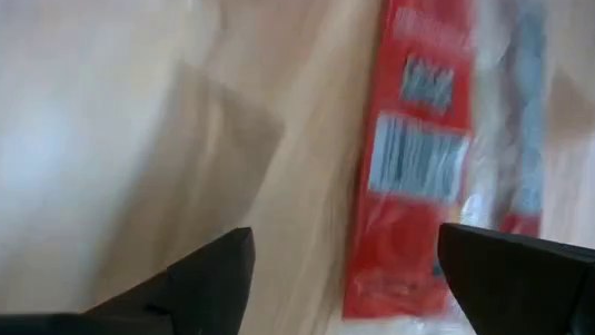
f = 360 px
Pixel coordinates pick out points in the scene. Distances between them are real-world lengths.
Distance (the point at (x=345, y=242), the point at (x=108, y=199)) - 8.8 cm.
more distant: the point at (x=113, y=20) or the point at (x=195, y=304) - The point at (x=113, y=20).
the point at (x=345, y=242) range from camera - 14.7 cm.
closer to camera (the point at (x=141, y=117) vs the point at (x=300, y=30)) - The point at (x=141, y=117).
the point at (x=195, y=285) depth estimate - 7.3 cm.
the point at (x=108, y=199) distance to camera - 11.7 cm.
